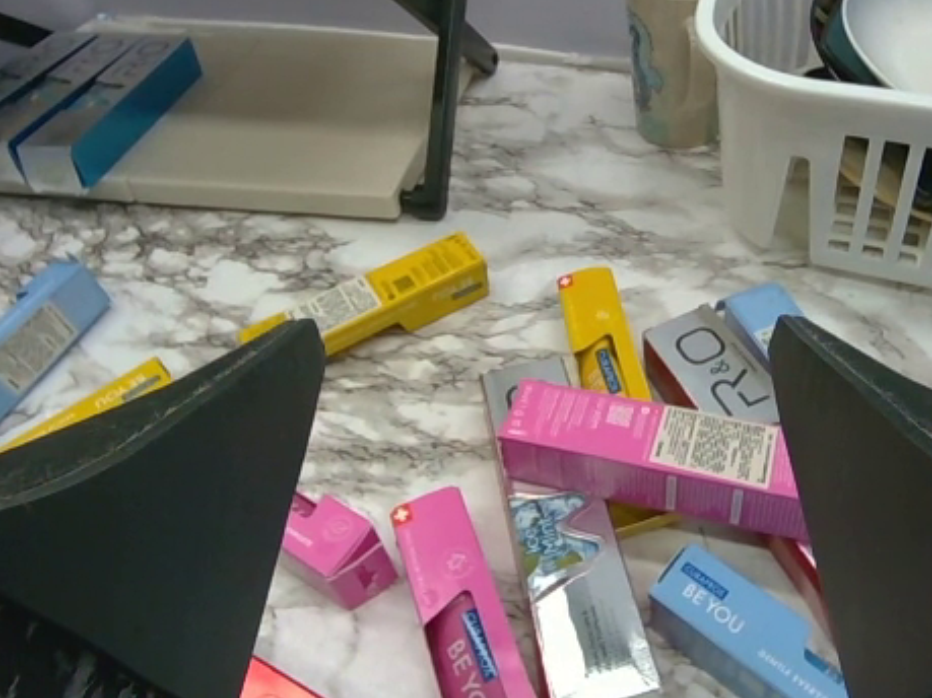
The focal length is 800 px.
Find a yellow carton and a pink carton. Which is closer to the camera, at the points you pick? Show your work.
Yellow carton: at (439, 278), depth ≈ 52.0 cm
Pink carton: at (634, 451), depth ≈ 37.0 cm
Compare the depths: 37.0 < 52.0
Closer to the camera: pink carton
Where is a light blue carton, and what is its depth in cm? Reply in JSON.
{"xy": [727, 623], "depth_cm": 34.4}
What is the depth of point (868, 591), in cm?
10.0
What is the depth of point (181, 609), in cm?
9.7
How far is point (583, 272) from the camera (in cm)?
51.0
